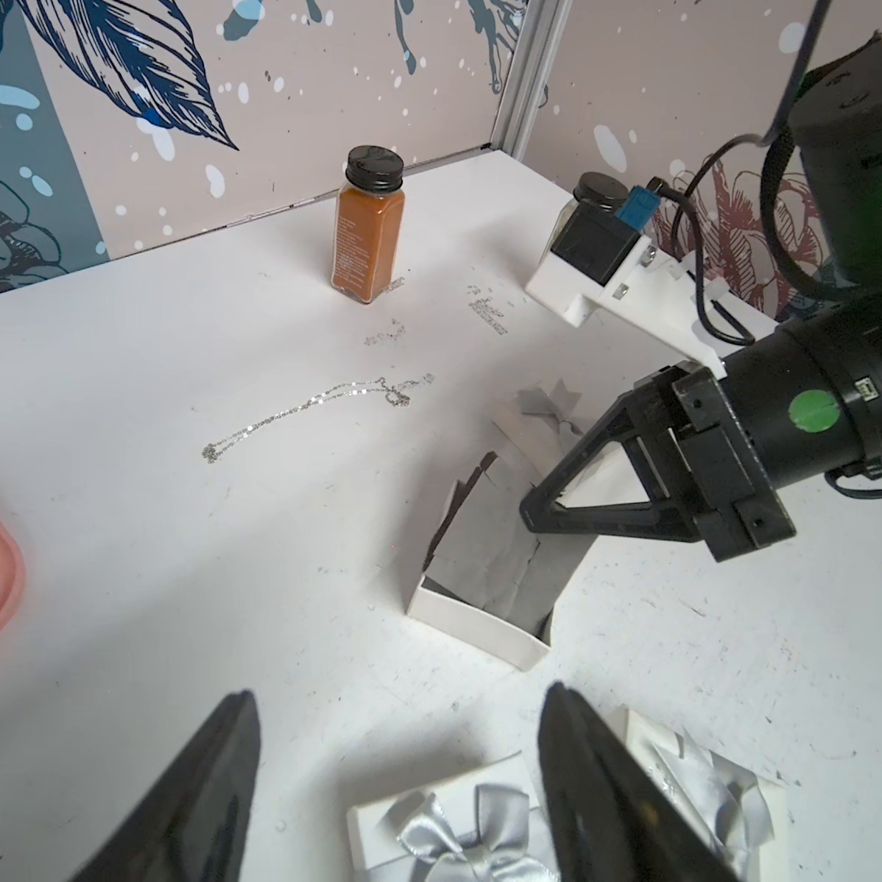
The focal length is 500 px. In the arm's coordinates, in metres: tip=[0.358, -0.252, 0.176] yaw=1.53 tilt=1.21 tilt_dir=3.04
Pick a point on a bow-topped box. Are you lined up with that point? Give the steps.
Bow-topped box: at (462, 828)
Spot straight below the gripper: (336, 822)
Offset right in the picture ≈ 0.045 m
Offset up in the picture ≈ -0.004 m
Picture right, in the arm's axes = (cos(yaw), sin(yaw)) = (cos(1.53), sin(1.53)) = (0.041, 0.999)
Picture up, in the arm's axes = (-sin(yaw), cos(yaw)) = (-0.999, 0.041)
Move = offset right × picture right + offset up × picture up = 0.045 × (0.041, 0.999) + (-0.004) × (-0.999, 0.041) = (0.006, 0.045) m
New position = tip + move = (0.358, -0.252) + (0.006, 0.045) = (0.364, -0.207) m
Length of the move = √(0.006² + 0.045²) = 0.045 m
Lined up (within 0.02 m)? 0.045 ≥ 0.02, so no
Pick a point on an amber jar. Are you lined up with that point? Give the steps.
Amber jar: at (369, 199)
Spot straight below the gripper: (336, 822)
Offset right in the picture ≈ -0.012 m (measured in the arm's xy plane; from this camera angle, the point appears right of the landing spot)
Offset up in the picture ≈ 0.341 m
Picture right, in the arm's axes = (cos(yaw), sin(yaw)) = (cos(1.53), sin(1.53)) = (0.041, 0.999)
Picture up, in the arm's axes = (-sin(yaw), cos(yaw)) = (-0.999, 0.041)
Move = offset right × picture right + offset up × picture up = -0.012 × (0.041, 0.999) + 0.341 × (-0.999, 0.041) = (-0.341, 0.002) m
New position = tip + move = (0.358, -0.252) + (-0.341, 0.002) = (0.017, -0.250) m
Length of the move = √((-0.341)² + 0.002²) = 0.341 m
Lined up (within 0.02 m)? 0.341 ≥ 0.02, so no
